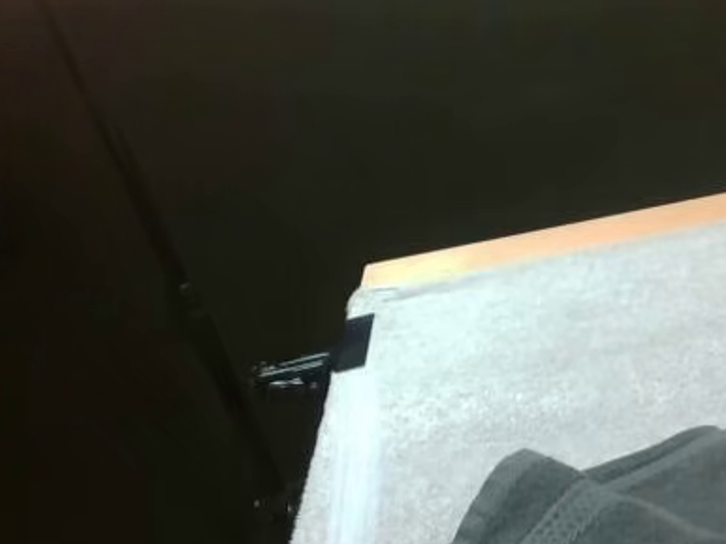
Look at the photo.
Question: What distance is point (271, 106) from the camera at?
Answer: Approx. 1.25 meters.

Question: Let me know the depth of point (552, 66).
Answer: Approx. 1.17 meters.

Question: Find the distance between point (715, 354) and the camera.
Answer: Approx. 0.73 meters.

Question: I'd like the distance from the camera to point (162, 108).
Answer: Approx. 1.28 meters.

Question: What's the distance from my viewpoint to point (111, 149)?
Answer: Approx. 1.29 meters.

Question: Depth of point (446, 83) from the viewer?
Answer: Approx. 1.21 meters.

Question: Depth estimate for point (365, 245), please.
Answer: Approx. 1.33 meters.

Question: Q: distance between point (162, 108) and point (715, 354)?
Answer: Approx. 0.74 meters.

